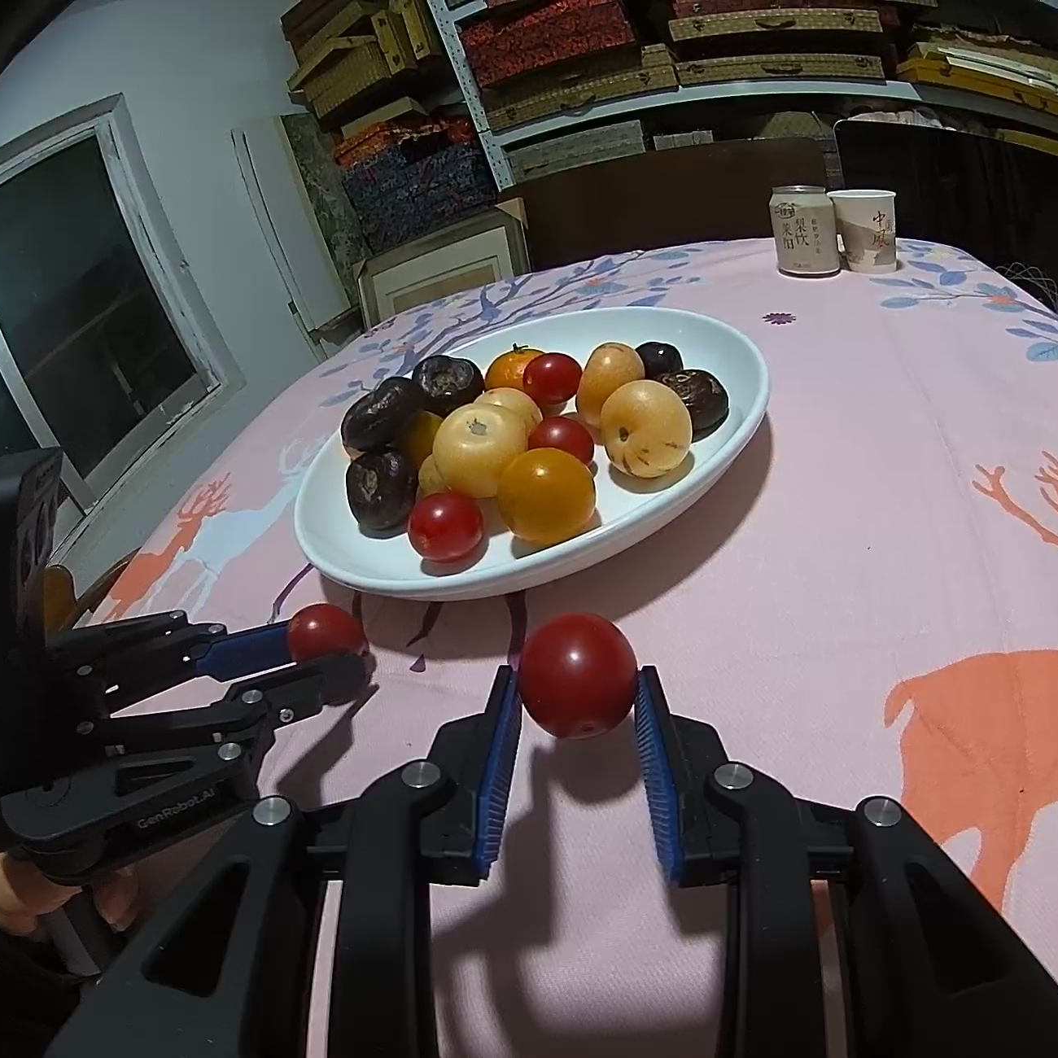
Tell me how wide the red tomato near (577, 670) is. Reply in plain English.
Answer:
About 2.8 cm, judging by the image.
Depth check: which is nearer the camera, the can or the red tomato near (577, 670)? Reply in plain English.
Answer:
The red tomato is closer.
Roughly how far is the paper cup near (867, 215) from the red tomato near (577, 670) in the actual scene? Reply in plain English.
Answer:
49.1 cm
